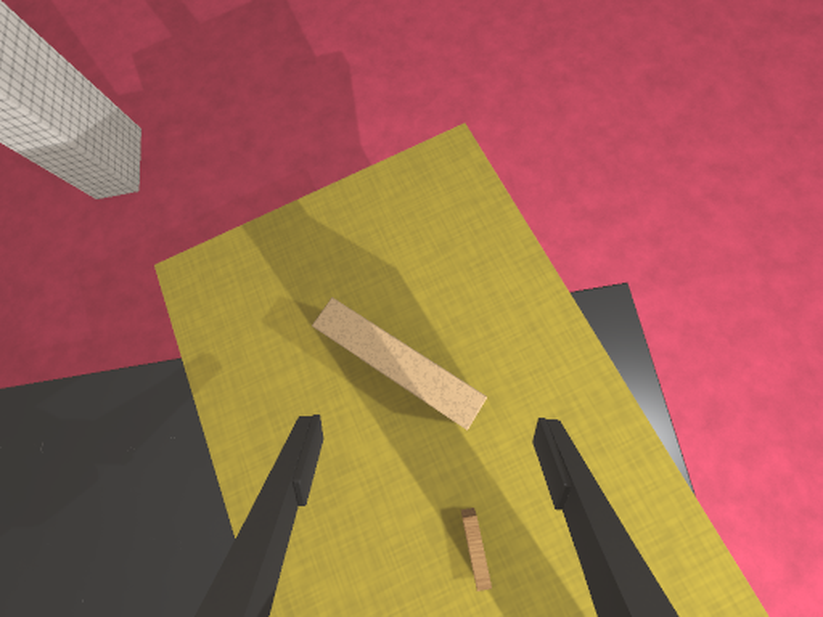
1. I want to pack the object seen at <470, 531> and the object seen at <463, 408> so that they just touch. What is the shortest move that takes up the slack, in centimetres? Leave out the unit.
6.8
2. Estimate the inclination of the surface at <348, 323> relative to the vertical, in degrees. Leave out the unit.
90
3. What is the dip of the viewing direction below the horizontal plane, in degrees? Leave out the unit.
75
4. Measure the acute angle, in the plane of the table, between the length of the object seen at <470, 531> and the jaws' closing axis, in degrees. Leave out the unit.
78
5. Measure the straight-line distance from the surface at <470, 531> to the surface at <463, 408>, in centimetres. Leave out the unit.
10.8
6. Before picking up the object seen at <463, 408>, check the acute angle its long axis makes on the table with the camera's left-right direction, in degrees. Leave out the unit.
33
